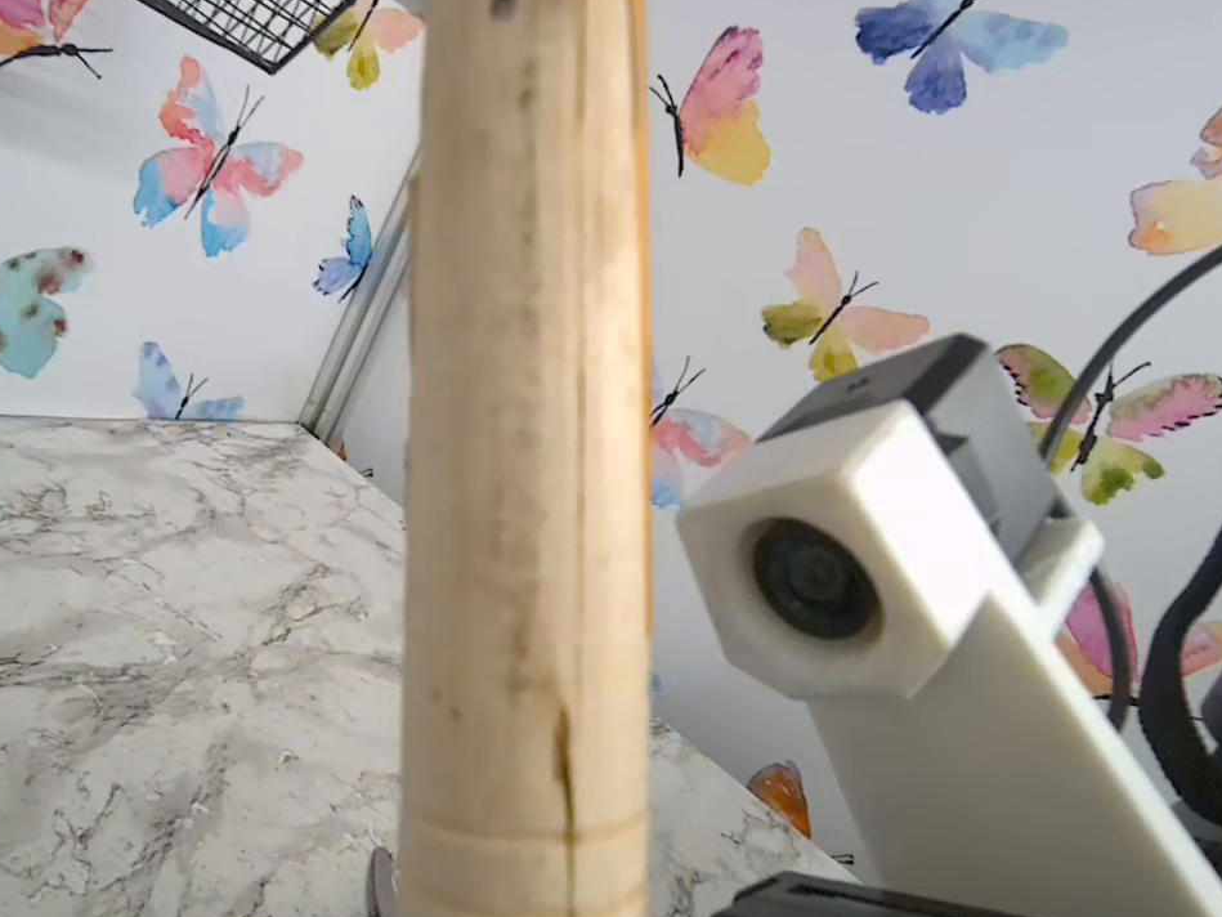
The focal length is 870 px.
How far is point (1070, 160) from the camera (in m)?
0.618
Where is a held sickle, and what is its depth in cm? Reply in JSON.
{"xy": [519, 433], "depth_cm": 6.8}
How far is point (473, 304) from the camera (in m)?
0.069
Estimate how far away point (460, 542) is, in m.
0.069
